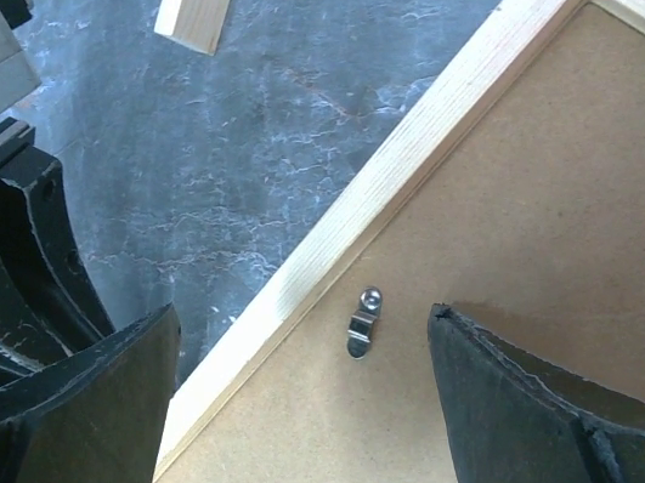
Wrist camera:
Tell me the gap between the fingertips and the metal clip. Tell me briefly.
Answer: 3.0 cm away.
